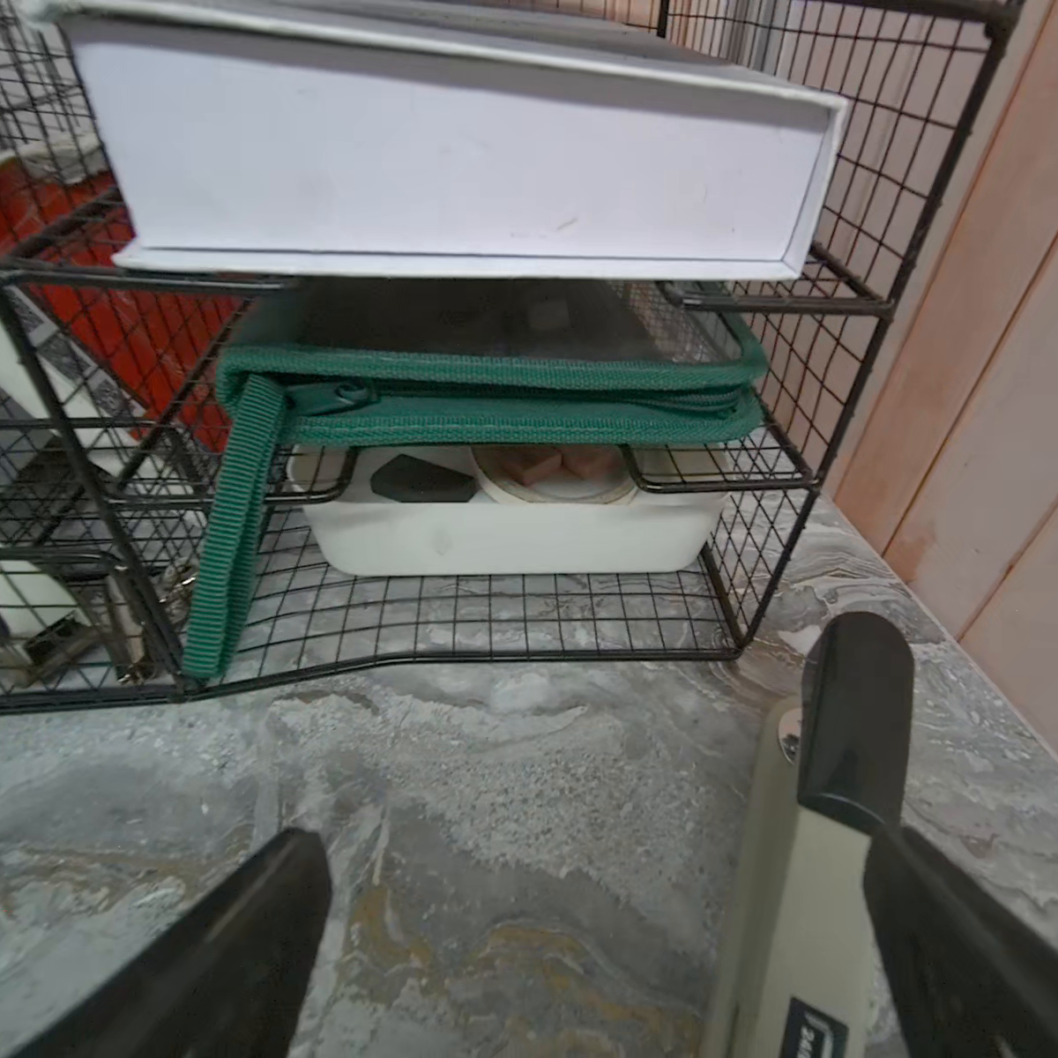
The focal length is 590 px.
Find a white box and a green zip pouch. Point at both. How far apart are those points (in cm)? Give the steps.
White box: at (467, 175), depth ≈ 13.9 cm
Green zip pouch: at (486, 403), depth ≈ 19.6 cm
Offset across the image ≈ 4.0 cm
Depth offset = 19.6 − 13.9 = 5.7 cm
Total distance = √(offset across the image² + depth offset²) = √(4.0² + 5.7²) = 7.0 cm
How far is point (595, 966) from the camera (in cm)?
17.6
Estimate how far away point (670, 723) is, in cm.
23.7
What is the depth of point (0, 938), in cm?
16.8
